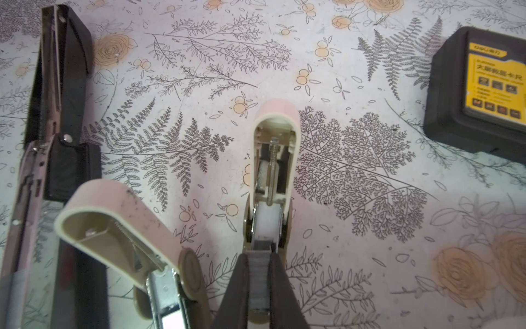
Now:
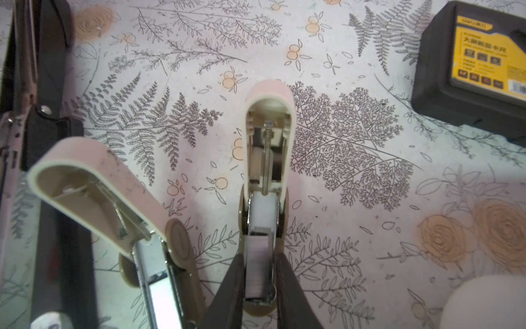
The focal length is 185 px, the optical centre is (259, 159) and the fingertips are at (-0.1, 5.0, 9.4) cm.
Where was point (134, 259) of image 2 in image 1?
[148, 291]
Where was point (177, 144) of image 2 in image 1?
[189, 169]
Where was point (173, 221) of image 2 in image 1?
[185, 252]
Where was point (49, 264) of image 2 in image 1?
[67, 290]
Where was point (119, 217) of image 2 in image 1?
[135, 250]
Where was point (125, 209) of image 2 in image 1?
[141, 244]
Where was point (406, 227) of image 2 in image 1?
[421, 260]
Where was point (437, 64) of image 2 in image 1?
[449, 92]
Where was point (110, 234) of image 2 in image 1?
[127, 268]
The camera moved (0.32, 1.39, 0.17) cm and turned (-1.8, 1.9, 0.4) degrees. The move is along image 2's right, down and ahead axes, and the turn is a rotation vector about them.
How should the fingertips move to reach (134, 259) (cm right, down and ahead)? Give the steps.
In image 1: (148, 291)
Lens distortion: small, but non-square pixels can throw off triangulation
Estimated depth ≈ 9.7 cm
Right of the camera ≈ -6.5 cm
Down from the camera ≈ 4.9 cm
From the fingertips = (right, down, depth) - fingertips = (-6.5, 4.9, 9.7) - (-0.1, 5.0, 9.4) = (-6.4, -0.1, 0.3) cm
Would closing now pinch that exact spot? no
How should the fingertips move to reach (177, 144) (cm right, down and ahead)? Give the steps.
In image 1: (189, 169)
Lens distortion: small, but non-square pixels can throw off triangulation
Estimated depth ≈ 13.9 cm
Right of the camera = (x - centre x) * depth / focal length = (177 - 259) * 13.9 / 185 = -6.2 cm
Down from the camera = (y - centre y) * depth / focal length = (144 - 159) * 13.9 / 185 = -1.1 cm
From the fingertips = (right, down, depth) - fingertips = (-6.2, -1.1, 13.9) - (-0.1, 5.0, 9.4) = (-6.1, -6.1, 4.5) cm
Would closing now pinch that exact spot? no
